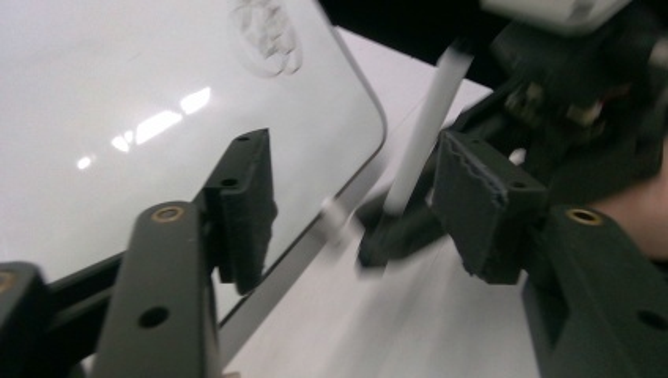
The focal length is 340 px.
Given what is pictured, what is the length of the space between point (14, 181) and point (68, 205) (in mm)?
20

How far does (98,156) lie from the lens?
0.16m

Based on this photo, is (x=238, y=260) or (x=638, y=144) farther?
(x=638, y=144)

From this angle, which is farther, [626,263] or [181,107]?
[181,107]

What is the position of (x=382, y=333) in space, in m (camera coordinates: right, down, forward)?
(0.031, 0.092, 0.219)

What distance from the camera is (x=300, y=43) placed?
0.25 m

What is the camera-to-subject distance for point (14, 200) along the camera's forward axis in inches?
5.45

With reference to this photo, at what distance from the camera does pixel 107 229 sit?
157mm

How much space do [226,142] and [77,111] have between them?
7.1 centimetres

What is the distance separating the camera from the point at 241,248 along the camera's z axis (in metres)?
0.08

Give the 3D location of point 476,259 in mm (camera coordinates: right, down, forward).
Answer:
(37, 18, 88)

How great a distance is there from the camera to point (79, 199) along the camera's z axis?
152mm

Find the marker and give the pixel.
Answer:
(429, 125)

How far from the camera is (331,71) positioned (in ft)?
0.88

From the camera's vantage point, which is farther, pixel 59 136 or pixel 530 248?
pixel 59 136

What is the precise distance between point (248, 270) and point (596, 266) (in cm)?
7.5

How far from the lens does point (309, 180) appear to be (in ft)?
0.77

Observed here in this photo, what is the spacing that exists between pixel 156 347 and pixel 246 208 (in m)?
0.04
